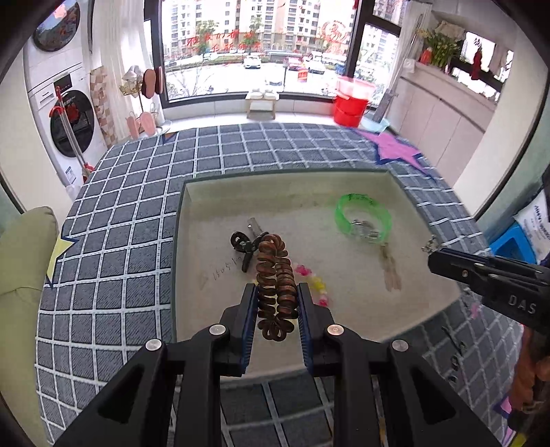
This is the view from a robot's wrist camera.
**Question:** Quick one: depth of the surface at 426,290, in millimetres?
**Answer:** It's 201 mm away.

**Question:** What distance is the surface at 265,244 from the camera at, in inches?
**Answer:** Approximately 5.0 in.

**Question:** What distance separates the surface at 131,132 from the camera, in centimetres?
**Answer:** Estimated at 128.0 cm.

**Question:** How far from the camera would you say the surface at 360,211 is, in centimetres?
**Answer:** I'd say 26.3 cm.

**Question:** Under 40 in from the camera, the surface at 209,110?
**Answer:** no

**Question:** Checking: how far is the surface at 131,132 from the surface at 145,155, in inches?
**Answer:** ~59.7 in

